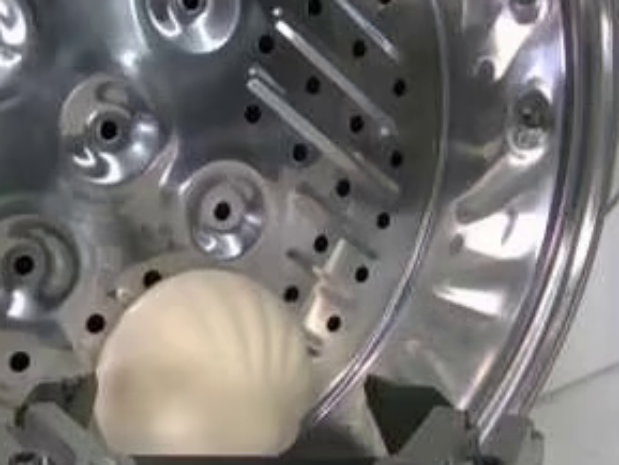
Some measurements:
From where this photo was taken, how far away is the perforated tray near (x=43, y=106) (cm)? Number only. 21
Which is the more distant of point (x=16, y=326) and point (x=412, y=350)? point (x=412, y=350)
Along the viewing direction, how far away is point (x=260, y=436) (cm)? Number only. 20
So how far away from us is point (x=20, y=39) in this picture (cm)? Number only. 20
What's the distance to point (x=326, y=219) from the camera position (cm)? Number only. 28
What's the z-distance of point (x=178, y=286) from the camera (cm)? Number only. 21
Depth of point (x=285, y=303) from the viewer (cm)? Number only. 27
